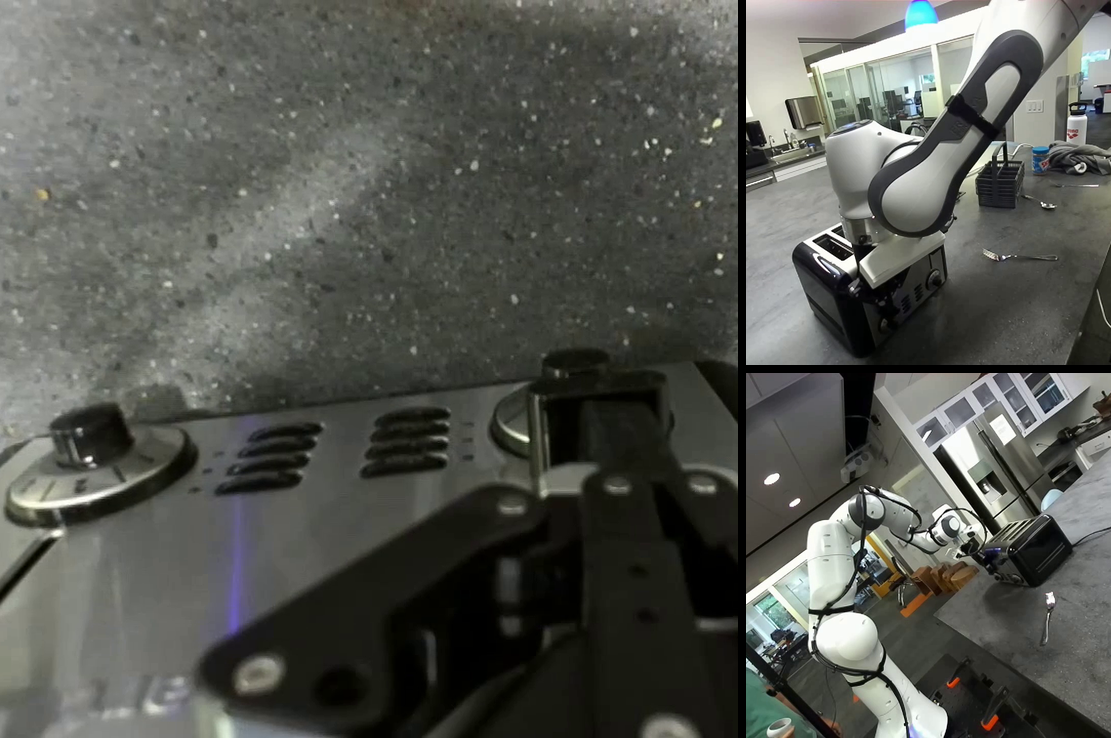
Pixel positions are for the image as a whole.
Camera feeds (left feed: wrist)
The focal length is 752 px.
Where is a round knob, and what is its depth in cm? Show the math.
Position in the image: (91, 451)
Opposite edges: (81, 408), (102, 466)
Size in the image = √((102 - 81)² + (466 - 408)²) = 62 px
Physical size ≈ 1.7 cm
Distance from the camera = focal length × physical size / size in the image = 752 × 1.7 / 62 = 20.6 cm
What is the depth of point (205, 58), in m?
0.216
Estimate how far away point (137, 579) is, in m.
0.166
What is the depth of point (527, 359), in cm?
25.1
